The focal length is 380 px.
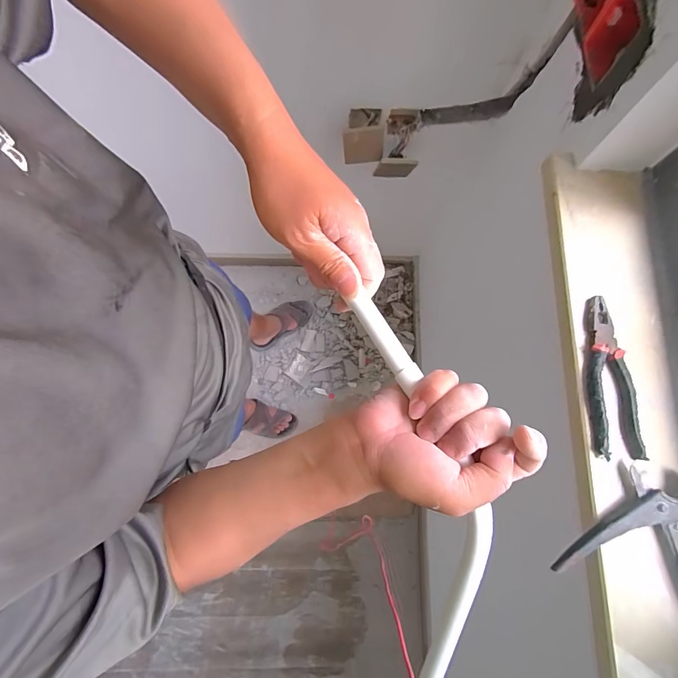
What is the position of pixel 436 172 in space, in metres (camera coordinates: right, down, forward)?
(0.216, -0.365, 0.856)

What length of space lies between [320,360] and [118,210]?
3.455 ft

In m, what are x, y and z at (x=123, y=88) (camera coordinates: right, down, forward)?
(-0.564, -0.649, 1.026)

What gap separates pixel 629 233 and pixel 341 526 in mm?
1137

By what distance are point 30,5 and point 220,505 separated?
363 mm

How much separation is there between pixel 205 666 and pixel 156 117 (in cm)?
164.7

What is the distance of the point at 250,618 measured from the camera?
116.0cm

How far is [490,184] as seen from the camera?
807 mm

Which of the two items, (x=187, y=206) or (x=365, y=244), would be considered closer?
(x=365, y=244)

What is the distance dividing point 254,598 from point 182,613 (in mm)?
232

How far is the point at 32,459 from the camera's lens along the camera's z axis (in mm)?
193

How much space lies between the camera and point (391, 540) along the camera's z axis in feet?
3.902

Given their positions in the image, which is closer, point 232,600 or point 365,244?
point 365,244

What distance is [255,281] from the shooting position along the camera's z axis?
142.9cm

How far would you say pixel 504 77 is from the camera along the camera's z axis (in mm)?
694

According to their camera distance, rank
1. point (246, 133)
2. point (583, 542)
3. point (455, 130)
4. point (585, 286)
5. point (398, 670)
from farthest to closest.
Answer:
point (398, 670), point (455, 130), point (585, 286), point (583, 542), point (246, 133)

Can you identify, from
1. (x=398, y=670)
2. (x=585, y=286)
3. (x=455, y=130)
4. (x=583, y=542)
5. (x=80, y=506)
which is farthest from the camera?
(x=398, y=670)

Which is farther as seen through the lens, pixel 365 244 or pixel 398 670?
pixel 398 670

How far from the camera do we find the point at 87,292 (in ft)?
0.858

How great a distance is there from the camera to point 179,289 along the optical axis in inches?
14.57

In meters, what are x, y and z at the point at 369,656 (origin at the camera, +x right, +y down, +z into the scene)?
(0.096, 1.000, 1.114)

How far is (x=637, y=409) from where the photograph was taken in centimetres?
43.6

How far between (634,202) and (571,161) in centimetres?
9.9
